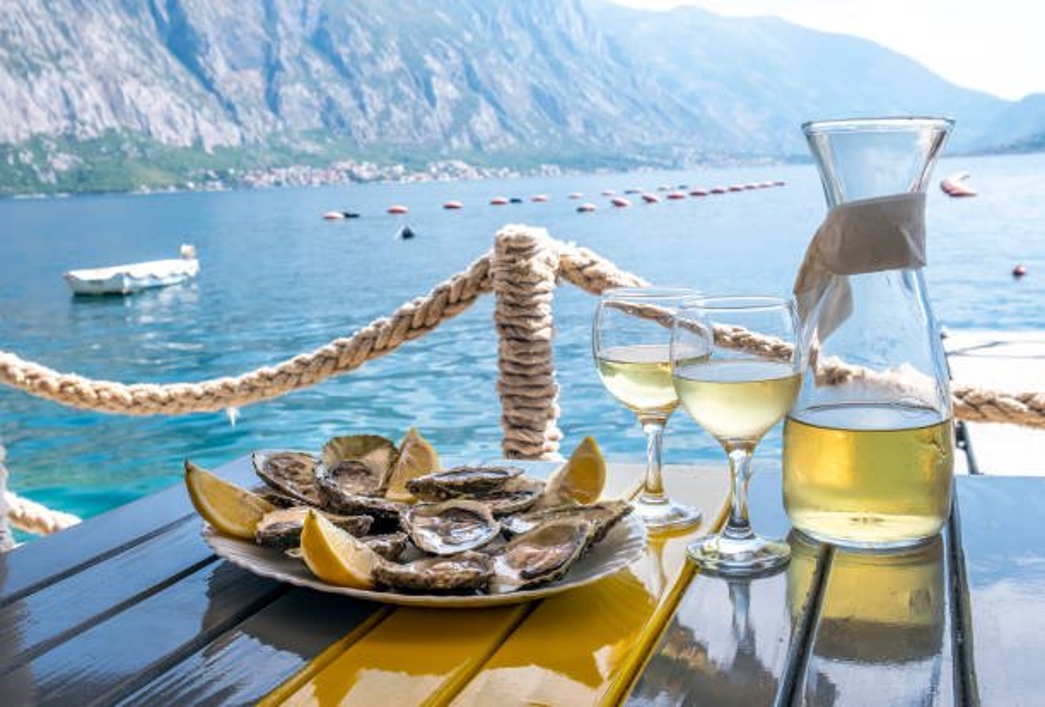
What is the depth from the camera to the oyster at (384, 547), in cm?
85.9
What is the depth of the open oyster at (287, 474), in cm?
103.6
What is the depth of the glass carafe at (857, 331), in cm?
90.1
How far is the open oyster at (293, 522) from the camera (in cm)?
90.2
